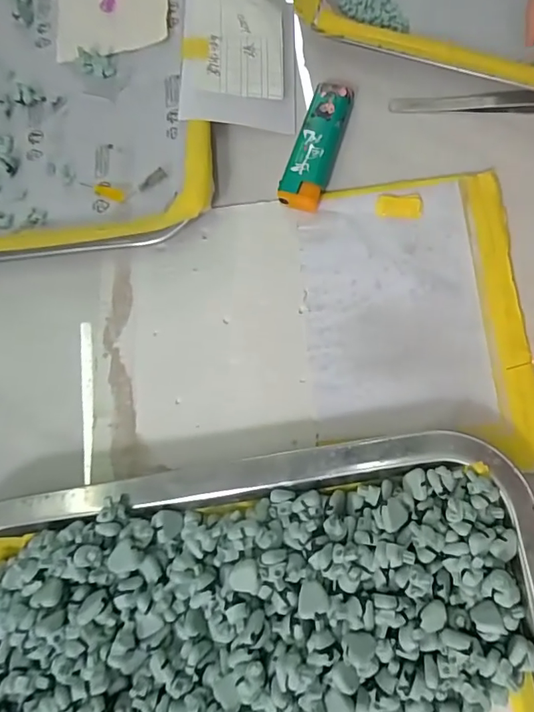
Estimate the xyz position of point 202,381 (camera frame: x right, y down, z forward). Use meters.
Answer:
(-0.029, 0.011, 0.247)

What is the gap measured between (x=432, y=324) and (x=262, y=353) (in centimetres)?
8.6

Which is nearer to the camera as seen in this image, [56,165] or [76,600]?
[76,600]

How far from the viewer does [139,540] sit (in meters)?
0.219

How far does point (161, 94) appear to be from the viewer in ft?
0.938

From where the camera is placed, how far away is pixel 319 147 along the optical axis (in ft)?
0.804

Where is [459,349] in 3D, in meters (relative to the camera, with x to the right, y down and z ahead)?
(0.095, -0.004, 0.219)

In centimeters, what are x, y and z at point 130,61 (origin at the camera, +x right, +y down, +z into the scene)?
(-8.3, -18.7, 29.7)

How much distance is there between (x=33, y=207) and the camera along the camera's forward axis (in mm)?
289

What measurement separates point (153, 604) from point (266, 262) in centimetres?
16.0

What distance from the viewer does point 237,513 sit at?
0.730 ft

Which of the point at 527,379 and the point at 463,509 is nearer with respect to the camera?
the point at 463,509

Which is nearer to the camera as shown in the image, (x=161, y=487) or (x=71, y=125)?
(x=161, y=487)

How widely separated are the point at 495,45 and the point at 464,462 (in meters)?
0.246

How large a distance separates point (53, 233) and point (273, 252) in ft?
0.385

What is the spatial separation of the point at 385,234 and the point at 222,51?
147mm

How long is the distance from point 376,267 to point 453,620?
0.157 metres

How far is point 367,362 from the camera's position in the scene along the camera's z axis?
0.227 metres

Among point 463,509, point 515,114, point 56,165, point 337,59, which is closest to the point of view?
point 463,509

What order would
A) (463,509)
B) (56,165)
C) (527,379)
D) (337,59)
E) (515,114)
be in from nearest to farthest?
1. (463,509)
2. (527,379)
3. (515,114)
4. (337,59)
5. (56,165)

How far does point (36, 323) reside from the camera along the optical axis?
0.276m

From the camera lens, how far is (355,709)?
0.187m

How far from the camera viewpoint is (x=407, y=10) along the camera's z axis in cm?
26.1
